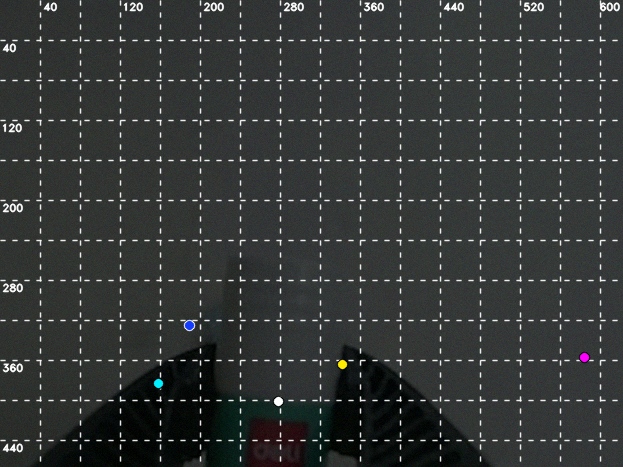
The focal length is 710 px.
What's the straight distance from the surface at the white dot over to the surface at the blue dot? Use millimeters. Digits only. 168
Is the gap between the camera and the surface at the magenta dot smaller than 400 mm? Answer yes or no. Yes.
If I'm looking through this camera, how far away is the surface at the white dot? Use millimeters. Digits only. 121
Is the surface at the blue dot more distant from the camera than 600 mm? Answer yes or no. No.
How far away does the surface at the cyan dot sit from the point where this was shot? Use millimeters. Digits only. 118
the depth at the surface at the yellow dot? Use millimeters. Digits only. 131
